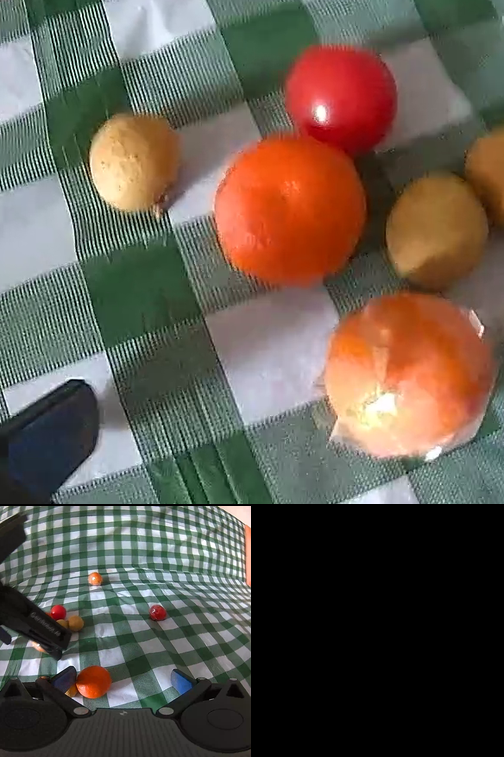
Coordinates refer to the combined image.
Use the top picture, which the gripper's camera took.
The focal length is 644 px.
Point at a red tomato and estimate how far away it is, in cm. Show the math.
Location: (342, 97)
Endpoints: (289, 70), (394, 119)
Span in pixels = √((394 - 289)² + (119 - 70)²) = 116 px
Actual span ≈ 3.1 cm
Depth = focal length × actual span / span in pixels = 644 × 3.1 / 116 = 17.2 cm
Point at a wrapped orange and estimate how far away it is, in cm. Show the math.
Location: (409, 374)
Endpoints: (322, 374), (495, 374)
Span in pixels = 495 - 322 = 173 px
Actual span ≈ 3.7 cm
Depth = focal length × actual span / span in pixels = 644 × 3.7 / 173 = 13.8 cm
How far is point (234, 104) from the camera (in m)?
0.18
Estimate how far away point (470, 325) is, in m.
0.13
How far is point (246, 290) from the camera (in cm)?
16.6
